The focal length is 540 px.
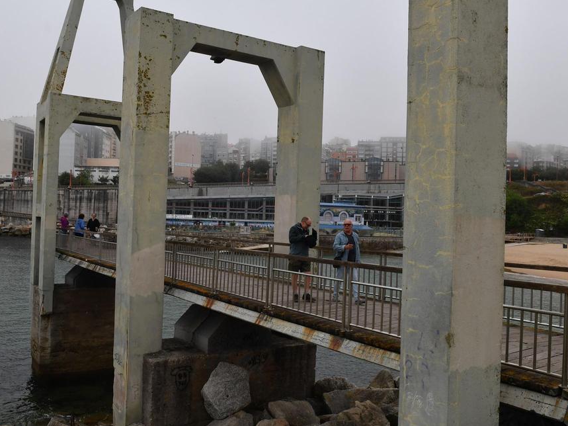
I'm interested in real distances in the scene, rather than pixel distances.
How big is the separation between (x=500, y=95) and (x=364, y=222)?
240 feet

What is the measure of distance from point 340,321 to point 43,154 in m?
15.9

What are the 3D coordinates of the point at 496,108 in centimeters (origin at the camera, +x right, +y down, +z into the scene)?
(218, -108, 573)

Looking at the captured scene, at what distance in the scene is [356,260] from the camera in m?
10.0

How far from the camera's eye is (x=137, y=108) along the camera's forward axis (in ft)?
32.4

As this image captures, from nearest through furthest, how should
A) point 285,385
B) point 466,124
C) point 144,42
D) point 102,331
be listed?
point 466,124 → point 144,42 → point 285,385 → point 102,331

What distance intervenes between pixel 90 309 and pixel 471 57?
1620cm

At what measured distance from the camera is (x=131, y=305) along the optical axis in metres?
10.1

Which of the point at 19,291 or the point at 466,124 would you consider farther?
the point at 19,291

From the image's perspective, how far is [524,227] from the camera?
74.5 metres

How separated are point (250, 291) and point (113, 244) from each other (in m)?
7.22

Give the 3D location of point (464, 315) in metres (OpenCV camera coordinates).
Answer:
(1.76, 1.01, 5.45)

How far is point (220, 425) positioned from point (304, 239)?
3782mm

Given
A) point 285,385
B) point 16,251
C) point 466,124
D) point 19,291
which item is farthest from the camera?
point 16,251

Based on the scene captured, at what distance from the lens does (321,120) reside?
12736mm

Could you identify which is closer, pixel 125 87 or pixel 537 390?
pixel 537 390

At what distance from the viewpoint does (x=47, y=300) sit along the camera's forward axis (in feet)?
57.4

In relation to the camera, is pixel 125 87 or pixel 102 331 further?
pixel 102 331

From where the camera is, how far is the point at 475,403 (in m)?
5.51

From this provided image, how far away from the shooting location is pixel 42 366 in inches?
673

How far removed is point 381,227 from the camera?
7838cm

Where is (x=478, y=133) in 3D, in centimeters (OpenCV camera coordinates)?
(195, -80, 558)

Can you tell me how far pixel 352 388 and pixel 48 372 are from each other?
33.9ft
